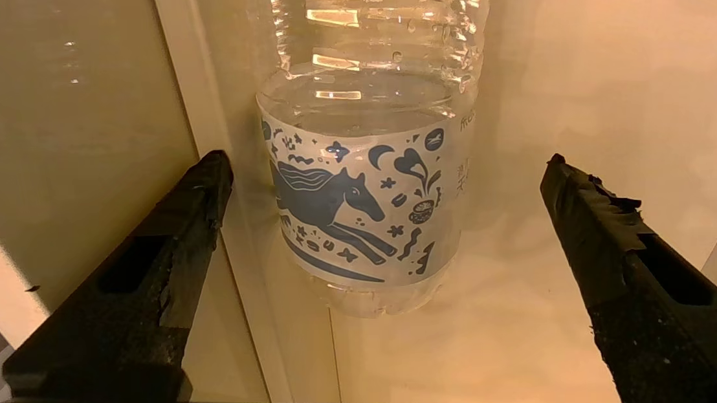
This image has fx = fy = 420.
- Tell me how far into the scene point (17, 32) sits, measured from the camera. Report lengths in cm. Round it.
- 7 centimeters
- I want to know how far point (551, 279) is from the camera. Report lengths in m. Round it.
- 0.21 meters
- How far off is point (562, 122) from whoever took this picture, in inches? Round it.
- 6 inches
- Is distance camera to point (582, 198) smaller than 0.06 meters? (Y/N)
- N
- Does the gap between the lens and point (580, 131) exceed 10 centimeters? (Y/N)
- Y
